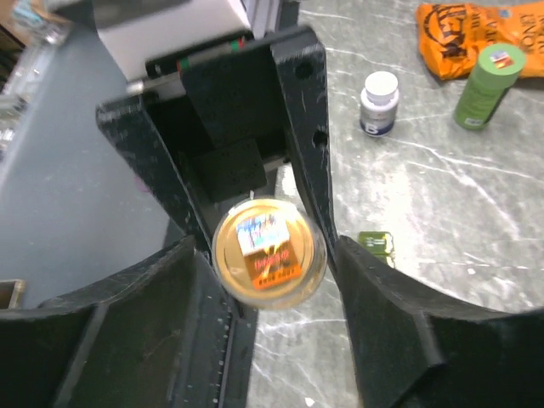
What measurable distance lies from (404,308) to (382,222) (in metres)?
0.387

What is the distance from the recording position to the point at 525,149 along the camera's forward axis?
446mm

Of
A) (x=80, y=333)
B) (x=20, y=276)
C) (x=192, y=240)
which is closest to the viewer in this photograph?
(x=80, y=333)

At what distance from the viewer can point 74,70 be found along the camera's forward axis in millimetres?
697

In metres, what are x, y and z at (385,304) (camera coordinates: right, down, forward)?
(0.027, 0.025, 0.083)

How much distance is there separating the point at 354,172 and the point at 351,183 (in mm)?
18

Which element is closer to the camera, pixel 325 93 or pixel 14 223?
pixel 325 93

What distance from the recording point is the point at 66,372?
61mm

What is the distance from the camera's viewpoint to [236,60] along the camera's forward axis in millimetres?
143

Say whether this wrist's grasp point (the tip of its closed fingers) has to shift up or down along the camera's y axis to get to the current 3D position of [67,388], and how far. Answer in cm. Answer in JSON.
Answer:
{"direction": "down", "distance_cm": 1.7}

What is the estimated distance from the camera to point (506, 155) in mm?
447

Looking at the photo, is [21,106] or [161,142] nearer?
[161,142]

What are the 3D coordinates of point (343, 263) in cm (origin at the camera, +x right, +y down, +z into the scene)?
(2.6, 2.5, 13.6)

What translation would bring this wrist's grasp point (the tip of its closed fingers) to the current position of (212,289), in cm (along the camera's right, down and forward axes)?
(-8.3, 9.9, 30.0)

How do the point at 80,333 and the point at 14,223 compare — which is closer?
the point at 80,333

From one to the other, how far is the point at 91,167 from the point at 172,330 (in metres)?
0.555

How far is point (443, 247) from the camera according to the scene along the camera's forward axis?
41.6 cm

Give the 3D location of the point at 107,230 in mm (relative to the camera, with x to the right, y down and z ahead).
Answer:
(-266, 44, 517)

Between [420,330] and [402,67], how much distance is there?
563 mm

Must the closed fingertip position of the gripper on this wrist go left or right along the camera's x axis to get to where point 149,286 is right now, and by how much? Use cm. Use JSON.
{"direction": "left", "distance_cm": 3.2}

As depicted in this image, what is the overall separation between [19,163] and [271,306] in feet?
2.295

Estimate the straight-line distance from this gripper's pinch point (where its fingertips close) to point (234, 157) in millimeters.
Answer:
63

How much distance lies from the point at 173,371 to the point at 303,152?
10.5 centimetres

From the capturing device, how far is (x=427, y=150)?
1.551 feet

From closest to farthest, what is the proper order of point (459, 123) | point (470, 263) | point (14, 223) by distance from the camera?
point (470, 263)
point (459, 123)
point (14, 223)

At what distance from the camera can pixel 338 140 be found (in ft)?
1.664

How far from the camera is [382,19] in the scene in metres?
0.591
